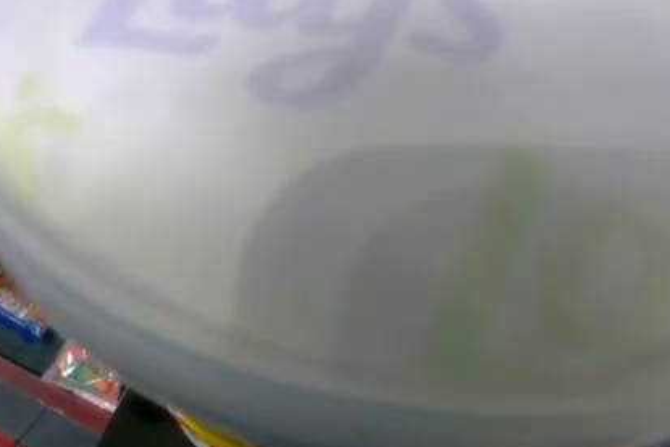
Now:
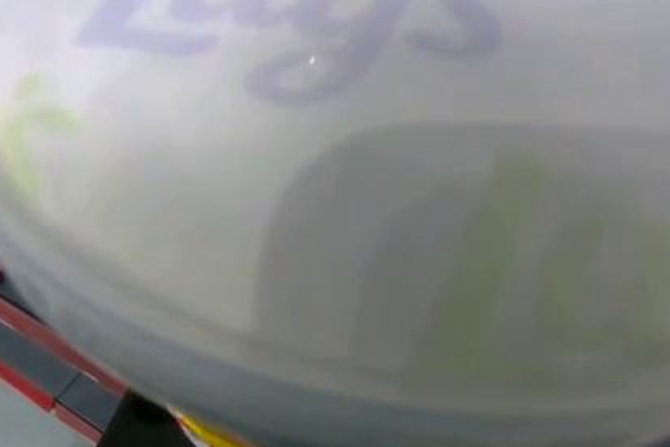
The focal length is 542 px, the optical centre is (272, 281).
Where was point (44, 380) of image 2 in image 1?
[4, 423]
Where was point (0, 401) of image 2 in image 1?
out of view
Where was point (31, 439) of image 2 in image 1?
out of view
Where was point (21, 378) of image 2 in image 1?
out of view
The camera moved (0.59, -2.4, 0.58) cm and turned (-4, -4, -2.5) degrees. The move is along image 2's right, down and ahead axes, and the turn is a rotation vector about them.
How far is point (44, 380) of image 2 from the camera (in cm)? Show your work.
Same point in image 1: (4, 423)
Lens distortion: small
Without the rotation = (4, 423) rotated by (4, 4, 2.5) degrees = (48, 369)
Shift in y = 369 - 380 = -11 px
Pixels from centre = 369 - 281 = 88 px
Depth = (focal length * move down - pixels from centre * move ahead) / shift = (542 * (-2.4) - 88 * 0.58) / (-11) = (-1300.8 - 51.04) / (-11) = -1351.84 / (-11) = 122.9 cm
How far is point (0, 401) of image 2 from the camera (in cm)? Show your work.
Same point in image 1: out of view, so can't triangulate
Depth by eye ≈ 129.0 cm
